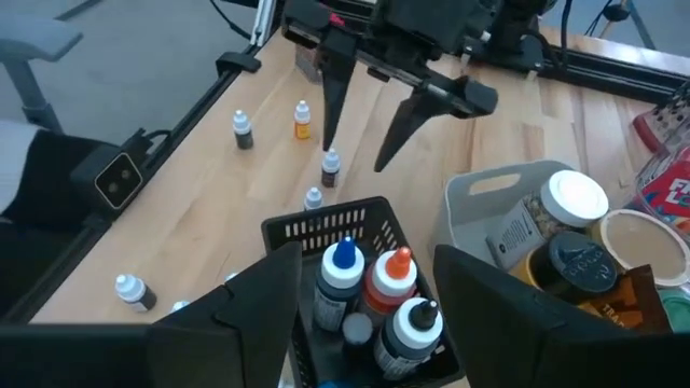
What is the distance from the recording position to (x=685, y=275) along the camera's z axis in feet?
0.722

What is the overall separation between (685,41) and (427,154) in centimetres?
319.5

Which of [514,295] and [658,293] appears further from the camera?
[658,293]

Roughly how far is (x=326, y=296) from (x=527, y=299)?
0.612 feet

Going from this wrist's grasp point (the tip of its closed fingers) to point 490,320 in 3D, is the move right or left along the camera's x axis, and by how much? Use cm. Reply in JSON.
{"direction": "right", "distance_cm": 2.1}

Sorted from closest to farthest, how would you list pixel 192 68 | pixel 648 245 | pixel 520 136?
pixel 648 245
pixel 520 136
pixel 192 68

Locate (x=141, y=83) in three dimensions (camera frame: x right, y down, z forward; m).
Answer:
(-0.953, -0.538, 1.647)

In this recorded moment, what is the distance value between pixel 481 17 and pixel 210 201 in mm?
290

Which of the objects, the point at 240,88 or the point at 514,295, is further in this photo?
the point at 240,88

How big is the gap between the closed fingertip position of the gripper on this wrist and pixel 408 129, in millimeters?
195

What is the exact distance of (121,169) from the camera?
1.068 feet

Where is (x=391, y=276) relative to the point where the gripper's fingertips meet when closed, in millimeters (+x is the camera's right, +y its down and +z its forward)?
(21, 32, 113)

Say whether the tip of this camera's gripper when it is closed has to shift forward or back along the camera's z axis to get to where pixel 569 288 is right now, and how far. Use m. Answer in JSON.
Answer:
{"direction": "forward", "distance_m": 0.108}

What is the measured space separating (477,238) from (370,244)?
11.2 centimetres

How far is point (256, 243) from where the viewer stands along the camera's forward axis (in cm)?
33.6

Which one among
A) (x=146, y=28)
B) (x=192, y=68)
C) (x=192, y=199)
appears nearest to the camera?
(x=192, y=199)

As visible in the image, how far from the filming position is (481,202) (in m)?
0.343

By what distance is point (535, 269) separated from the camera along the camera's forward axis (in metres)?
0.238

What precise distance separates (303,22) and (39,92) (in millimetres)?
651

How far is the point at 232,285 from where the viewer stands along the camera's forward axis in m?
0.075

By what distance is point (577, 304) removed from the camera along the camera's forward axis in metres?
0.225

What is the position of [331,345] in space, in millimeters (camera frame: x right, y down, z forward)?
(-9, 121, 283)

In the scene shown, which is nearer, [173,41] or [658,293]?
[658,293]

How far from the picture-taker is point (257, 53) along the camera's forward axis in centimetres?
52.6

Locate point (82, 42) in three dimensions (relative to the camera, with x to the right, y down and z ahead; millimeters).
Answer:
(-1356, -805, 1805)

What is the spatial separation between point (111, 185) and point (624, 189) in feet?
1.856

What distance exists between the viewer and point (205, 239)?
334 mm
